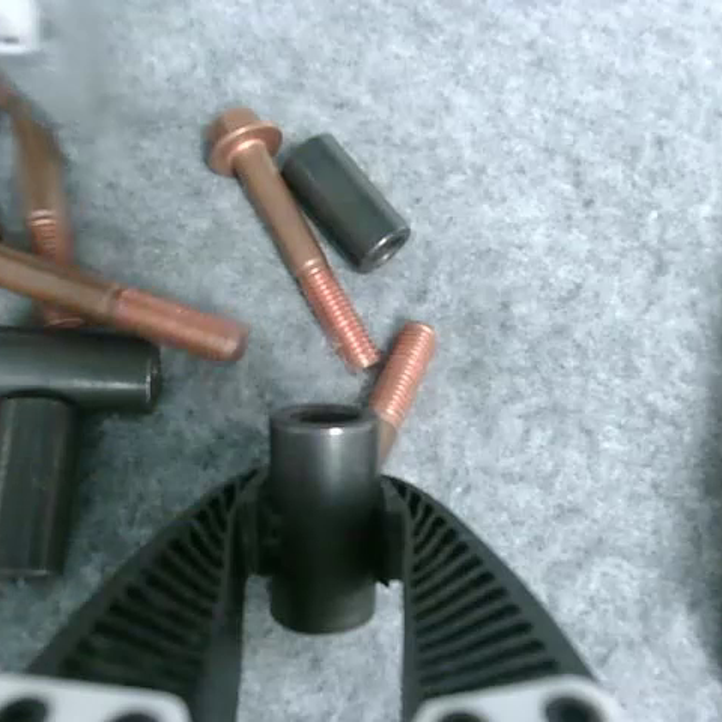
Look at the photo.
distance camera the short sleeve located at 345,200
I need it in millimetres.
Looks like 166 mm.
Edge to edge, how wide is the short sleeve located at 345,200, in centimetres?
Close to 2 cm.
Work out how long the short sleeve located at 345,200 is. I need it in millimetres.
I'd put the short sleeve located at 345,200 at 37 mm.
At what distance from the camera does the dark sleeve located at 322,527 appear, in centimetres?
Approximately 11 cm.
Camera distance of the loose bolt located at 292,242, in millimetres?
The loose bolt located at 292,242 sits about 167 mm away.
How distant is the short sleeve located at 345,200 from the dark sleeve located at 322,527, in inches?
roughly 3 in
